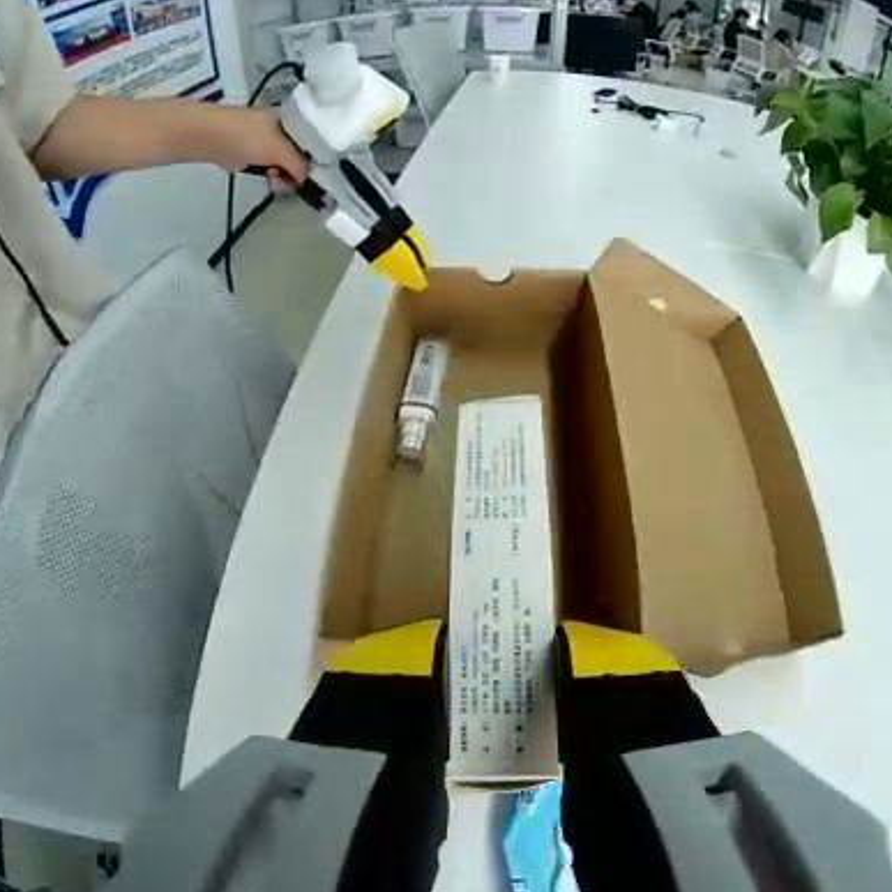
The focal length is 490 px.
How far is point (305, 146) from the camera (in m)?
0.29
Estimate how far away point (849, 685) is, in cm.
24.6
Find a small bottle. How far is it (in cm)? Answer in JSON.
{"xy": [422, 399], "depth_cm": 36.7}
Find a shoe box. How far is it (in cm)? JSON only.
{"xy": [572, 469], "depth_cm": 36.2}
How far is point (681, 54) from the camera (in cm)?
439.5
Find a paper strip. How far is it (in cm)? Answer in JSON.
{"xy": [503, 561], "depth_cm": 12.6}
